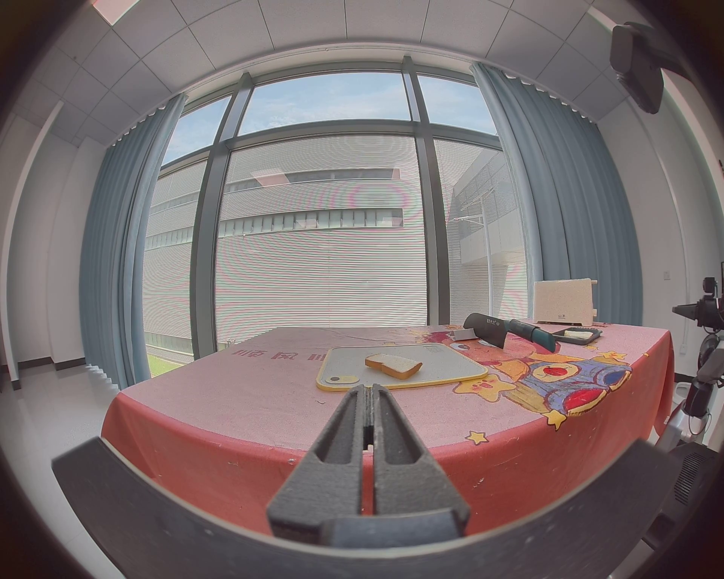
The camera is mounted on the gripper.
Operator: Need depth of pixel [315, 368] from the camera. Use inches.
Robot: around 12.5 inches
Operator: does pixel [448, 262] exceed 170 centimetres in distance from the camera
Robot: no
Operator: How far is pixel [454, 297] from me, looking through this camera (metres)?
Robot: around 1.070 metres
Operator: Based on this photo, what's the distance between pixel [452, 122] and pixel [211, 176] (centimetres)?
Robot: around 176.2 centimetres
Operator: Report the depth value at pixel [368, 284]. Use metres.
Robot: around 1.107 metres
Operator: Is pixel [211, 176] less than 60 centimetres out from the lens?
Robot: no
